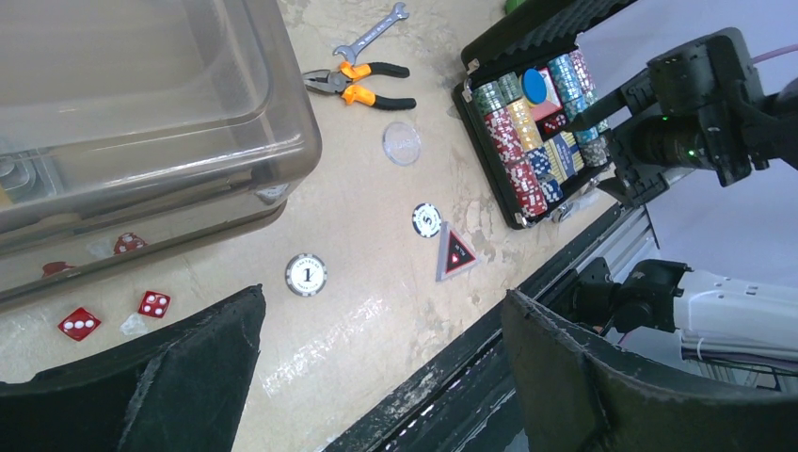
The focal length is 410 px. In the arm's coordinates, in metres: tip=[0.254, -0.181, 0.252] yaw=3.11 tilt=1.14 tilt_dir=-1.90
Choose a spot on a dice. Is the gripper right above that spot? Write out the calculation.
Dice: at (81, 322)
Where the gripper would land: (240, 307)
Error right in the image: about -0.107 m
Error up in the image: about -0.013 m
Image right, in the arm's axes = (cos(yaw), sin(yaw)) = (cos(3.11), sin(3.11)) = (-1.000, 0.032)
Image up, in the arm's axes = (-sin(yaw), cos(yaw)) = (-0.032, -1.000)
Move = error right * image right + error up * image up = -0.107 * (-1.000, 0.032) + (-0.013) * (-0.032, -1.000) = (0.107, 0.010) m
Goal = tip + move = (0.254, -0.181) + (0.107, 0.010) = (0.361, -0.171) m
Length of the move = sqrt(0.107^2 + 0.010^2) = 0.107 m
Lined up (within 0.02 m)? 0.107 >= 0.02, so no
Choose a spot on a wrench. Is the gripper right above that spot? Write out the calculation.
Wrench: at (347, 51)
Where the gripper would land: (240, 307)
Error right in the image: about 0.082 m
Error up in the image: about 0.275 m
Image right, in the arm's axes = (cos(yaw), sin(yaw)) = (cos(3.11), sin(3.11)) = (-1.000, 0.032)
Image up, in the arm's axes = (-sin(yaw), cos(yaw)) = (-0.032, -1.000)
Move = error right * image right + error up * image up = 0.082 * (-1.000, 0.032) + 0.275 * (-0.032, -1.000) = (-0.091, -0.272) m
Goal = tip + move = (0.254, -0.181) + (-0.091, -0.272) = (0.163, -0.453) m
Length of the move = sqrt((-0.091)^2 + (-0.272)^2) = 0.287 m
Lined up (within 0.02 m)? 0.287 >= 0.02, so no
